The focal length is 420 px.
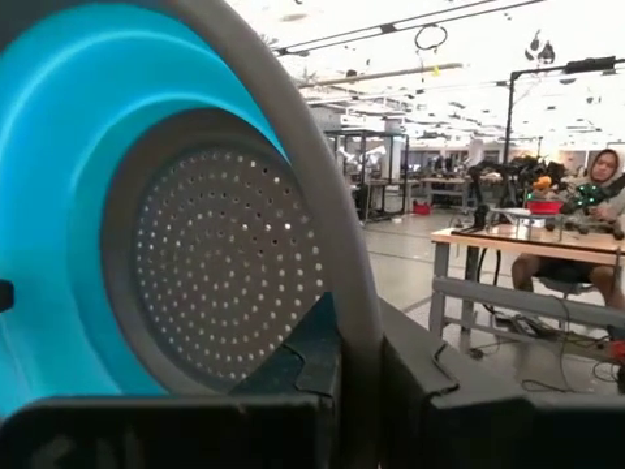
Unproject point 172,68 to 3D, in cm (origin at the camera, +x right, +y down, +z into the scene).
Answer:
(-4.9, -5.8, 14.6)

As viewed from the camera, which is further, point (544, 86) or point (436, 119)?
point (436, 119)

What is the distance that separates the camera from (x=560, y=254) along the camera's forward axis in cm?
228.1

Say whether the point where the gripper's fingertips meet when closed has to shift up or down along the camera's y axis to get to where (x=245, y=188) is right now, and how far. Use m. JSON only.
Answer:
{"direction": "up", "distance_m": 0.037}

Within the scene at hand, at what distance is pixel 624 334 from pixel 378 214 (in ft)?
13.662

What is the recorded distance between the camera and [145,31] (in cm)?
13.6

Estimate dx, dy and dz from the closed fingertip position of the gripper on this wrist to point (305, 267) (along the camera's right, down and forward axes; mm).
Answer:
(-11, -7, 45)

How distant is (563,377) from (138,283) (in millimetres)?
2978

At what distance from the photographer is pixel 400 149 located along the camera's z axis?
18.883ft

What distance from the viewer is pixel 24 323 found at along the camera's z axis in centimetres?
17.5

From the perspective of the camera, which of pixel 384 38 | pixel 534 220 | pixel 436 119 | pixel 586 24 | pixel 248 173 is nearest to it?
pixel 248 173

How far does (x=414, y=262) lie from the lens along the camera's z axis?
199.72 inches

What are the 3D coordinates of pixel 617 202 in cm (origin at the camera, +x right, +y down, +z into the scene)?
(196.9, -20.6, 272.1)

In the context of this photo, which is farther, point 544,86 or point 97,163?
point 544,86

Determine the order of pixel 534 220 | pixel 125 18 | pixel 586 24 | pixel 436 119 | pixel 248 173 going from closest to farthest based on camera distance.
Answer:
pixel 125 18, pixel 248 173, pixel 534 220, pixel 586 24, pixel 436 119

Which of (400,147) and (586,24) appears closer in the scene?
(586,24)

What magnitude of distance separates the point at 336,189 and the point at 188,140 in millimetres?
104

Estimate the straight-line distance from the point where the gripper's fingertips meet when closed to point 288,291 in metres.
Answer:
0.052

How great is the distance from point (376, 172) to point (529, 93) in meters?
2.832

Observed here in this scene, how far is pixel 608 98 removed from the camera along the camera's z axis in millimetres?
3024

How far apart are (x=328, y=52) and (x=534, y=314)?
3.703 metres

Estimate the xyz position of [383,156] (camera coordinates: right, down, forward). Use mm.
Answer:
(975, -1067, 5821)

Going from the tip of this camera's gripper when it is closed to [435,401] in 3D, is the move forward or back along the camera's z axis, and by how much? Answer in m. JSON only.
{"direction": "back", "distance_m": 0.053}

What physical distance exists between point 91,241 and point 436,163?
5728 millimetres

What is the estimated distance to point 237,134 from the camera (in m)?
0.159

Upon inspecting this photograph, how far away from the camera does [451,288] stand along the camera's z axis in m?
2.636

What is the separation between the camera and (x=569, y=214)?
2.526 metres
